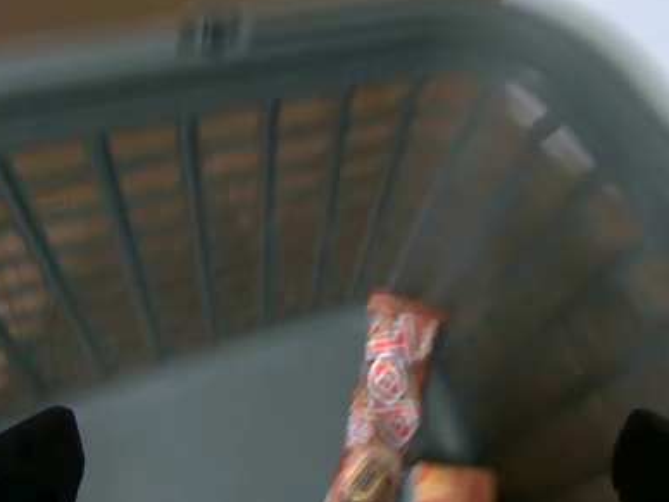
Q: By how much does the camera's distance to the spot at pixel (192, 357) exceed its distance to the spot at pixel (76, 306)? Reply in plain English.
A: 9.0 cm more distance.
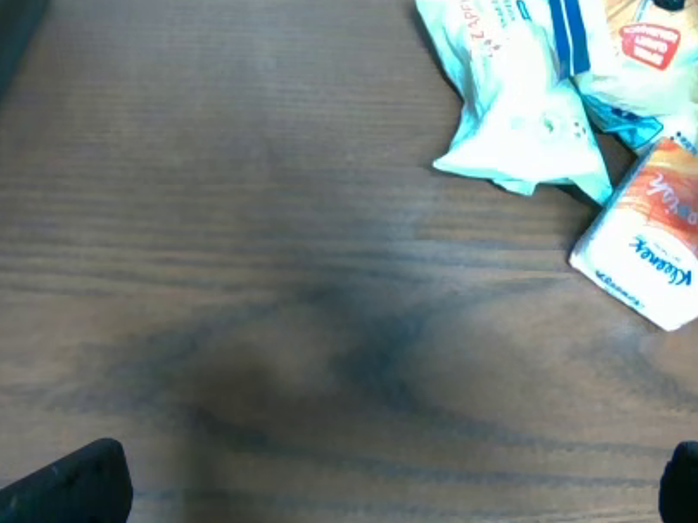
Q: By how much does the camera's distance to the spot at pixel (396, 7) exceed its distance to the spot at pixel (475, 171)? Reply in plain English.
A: 5.5 cm more distance.
